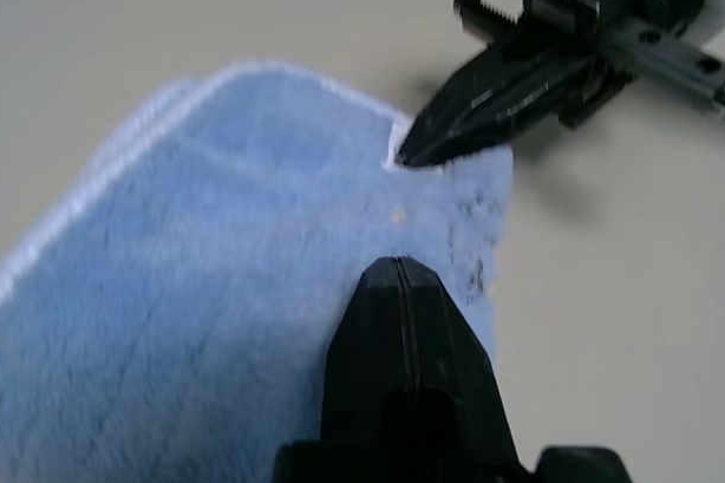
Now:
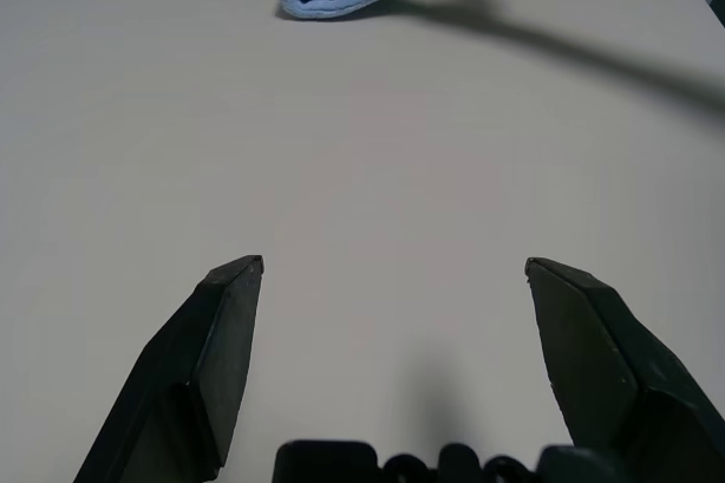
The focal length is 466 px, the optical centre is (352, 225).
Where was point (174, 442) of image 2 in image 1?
on the gripper
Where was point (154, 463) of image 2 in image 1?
on the gripper
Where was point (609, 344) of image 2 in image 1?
on the gripper
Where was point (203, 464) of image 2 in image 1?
on the gripper
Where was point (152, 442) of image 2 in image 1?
on the gripper
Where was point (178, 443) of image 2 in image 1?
on the gripper
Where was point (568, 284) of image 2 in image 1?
on the gripper
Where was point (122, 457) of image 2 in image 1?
on the gripper
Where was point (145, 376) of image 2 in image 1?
on the gripper
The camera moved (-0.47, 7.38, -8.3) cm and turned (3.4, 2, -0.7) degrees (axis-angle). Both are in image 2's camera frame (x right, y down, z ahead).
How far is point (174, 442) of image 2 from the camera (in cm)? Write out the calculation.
In image 1: it moves with the camera, so can't triangulate
Depth: about 7.5 cm
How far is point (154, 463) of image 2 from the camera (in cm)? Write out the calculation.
In image 1: it moves with the camera, so can't triangulate
Depth: about 6.8 cm
